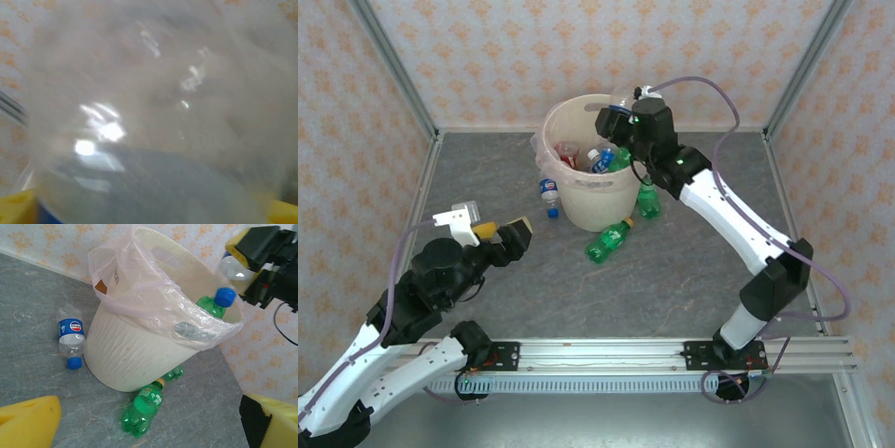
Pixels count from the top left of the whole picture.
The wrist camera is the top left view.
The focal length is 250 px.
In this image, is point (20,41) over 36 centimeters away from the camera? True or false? true
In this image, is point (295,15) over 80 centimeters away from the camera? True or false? false
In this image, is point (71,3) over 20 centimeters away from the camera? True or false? true
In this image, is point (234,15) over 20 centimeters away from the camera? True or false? true
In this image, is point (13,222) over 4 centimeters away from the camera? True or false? true
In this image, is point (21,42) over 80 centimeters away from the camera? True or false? false
